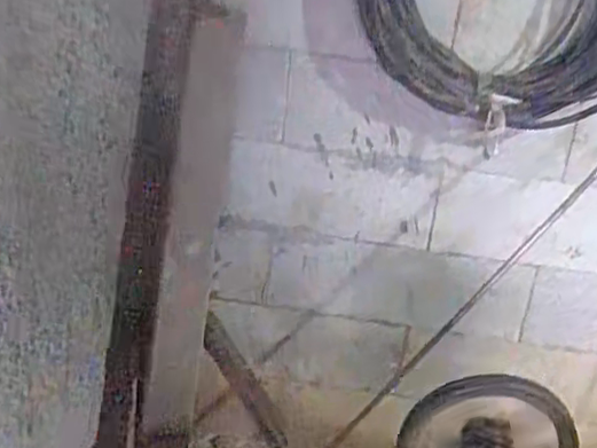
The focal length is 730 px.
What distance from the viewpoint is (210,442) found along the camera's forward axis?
181.2cm

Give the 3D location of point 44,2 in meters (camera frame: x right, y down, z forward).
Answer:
(-0.355, -0.309, 1.045)

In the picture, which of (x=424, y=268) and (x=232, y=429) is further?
(x=232, y=429)

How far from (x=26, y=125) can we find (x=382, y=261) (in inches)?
31.86

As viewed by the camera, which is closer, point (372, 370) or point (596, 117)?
point (596, 117)

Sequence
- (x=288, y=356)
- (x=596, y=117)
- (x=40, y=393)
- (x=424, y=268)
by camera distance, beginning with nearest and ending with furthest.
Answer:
1. (x=40, y=393)
2. (x=596, y=117)
3. (x=424, y=268)
4. (x=288, y=356)

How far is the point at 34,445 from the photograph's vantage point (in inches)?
47.98

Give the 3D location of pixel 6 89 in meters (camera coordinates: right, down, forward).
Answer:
(-0.394, -0.181, 1.010)

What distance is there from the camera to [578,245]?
1509mm

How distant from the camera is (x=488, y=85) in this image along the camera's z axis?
1315mm

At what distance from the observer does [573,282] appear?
1.561 m

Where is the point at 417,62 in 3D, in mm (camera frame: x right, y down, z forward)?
(231, -312, 1415)

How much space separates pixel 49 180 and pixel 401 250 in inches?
28.97

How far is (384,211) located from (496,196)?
231mm

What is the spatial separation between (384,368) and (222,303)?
0.406m

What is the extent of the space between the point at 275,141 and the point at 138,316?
1.511 ft

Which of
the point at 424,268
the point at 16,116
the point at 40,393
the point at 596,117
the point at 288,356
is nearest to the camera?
the point at 16,116

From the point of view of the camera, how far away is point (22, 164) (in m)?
1.090

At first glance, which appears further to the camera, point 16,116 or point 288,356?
point 288,356

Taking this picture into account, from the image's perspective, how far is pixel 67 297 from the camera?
1.309m

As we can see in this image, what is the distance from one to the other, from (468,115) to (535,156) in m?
0.163

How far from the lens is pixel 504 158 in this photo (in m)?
1.419

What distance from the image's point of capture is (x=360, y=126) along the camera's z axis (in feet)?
4.672
